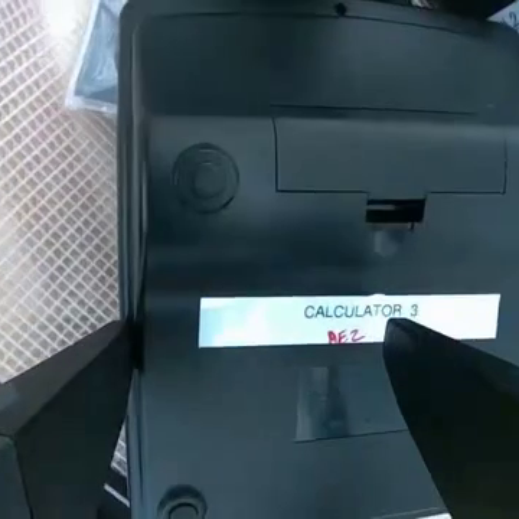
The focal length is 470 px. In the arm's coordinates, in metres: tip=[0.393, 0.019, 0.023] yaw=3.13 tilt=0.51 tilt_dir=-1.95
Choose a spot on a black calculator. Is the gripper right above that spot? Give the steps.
Black calculator: pixel (340, 289)
Where the gripper would land: (266, 340)
Gap right in the picture ≈ 0.015 m
Gap up in the picture ≈ 0.012 m
Picture right, in the arm's axes = (cos(yaw), sin(yaw)) = (cos(3.13), sin(3.13)) = (-1.000, 0.012)
Picture up, in the arm's axes = (-sin(yaw), cos(yaw)) = (-0.012, -1.000)
Move = gap right × picture right + gap up × picture up = 0.015 × (-1.000, 0.012) + 0.012 × (-0.012, -1.000) = (-0.015, -0.012) m
Goal = tip + move = (0.393, 0.019) + (-0.015, -0.012) = (0.378, 0.007) m
Length of the move = √((-0.015)² + (-0.012)²) = 0.019 m
Lined up (within 0.02 m)? 0.019 < 0.02, so yes
